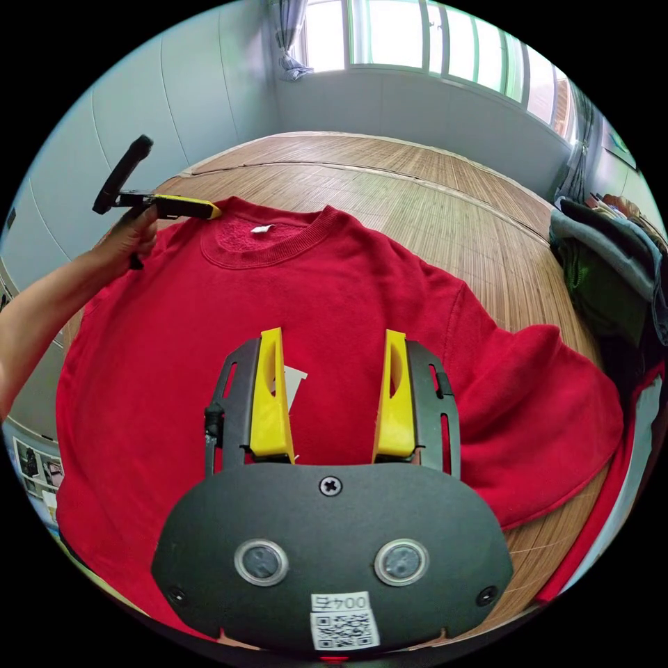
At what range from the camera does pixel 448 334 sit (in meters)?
0.151

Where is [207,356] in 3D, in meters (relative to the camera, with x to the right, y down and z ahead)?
(-0.111, 0.014, 0.148)

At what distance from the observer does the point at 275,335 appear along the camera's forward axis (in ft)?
0.341

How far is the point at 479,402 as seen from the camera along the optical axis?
115 mm

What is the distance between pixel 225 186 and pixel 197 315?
0.417m

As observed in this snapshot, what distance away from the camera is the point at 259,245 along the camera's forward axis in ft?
0.703

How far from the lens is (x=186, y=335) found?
157 mm

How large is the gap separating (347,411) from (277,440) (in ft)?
0.246

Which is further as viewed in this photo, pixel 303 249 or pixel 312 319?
pixel 303 249

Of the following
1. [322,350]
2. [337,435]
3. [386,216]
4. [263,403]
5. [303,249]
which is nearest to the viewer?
[263,403]

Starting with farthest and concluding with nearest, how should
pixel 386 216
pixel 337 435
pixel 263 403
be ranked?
pixel 386 216 → pixel 337 435 → pixel 263 403

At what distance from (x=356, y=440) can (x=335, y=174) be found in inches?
18.41

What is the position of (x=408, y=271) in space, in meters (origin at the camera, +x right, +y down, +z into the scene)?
(0.075, -0.071, 0.186)

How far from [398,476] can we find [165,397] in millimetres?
188

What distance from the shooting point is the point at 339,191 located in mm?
286

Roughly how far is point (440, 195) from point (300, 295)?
36.1cm

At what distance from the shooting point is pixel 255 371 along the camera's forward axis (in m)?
0.084

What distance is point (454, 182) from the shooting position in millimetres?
341

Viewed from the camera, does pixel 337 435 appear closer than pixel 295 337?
Yes

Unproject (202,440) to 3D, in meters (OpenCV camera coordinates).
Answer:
(-0.101, 0.076, 0.115)

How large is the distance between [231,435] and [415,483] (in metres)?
0.063

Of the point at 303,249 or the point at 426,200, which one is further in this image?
the point at 426,200

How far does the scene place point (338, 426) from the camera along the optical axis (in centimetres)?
12.4
